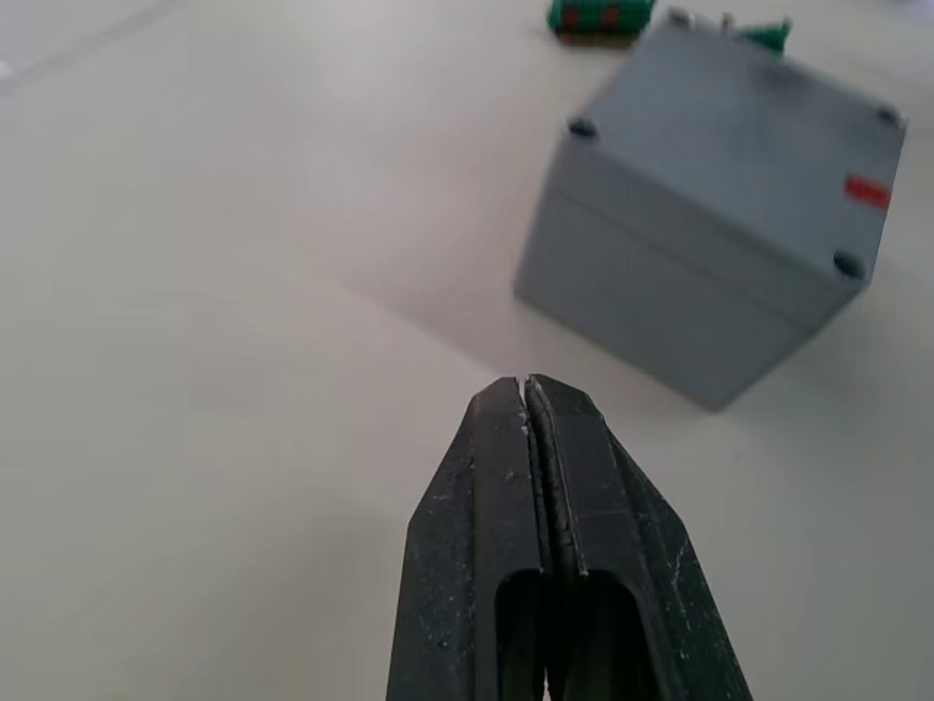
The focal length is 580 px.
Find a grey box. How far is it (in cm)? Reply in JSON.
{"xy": [711, 215], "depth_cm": 13.4}
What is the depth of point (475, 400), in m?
0.08
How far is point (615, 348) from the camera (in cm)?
17.5
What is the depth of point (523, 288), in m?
0.18
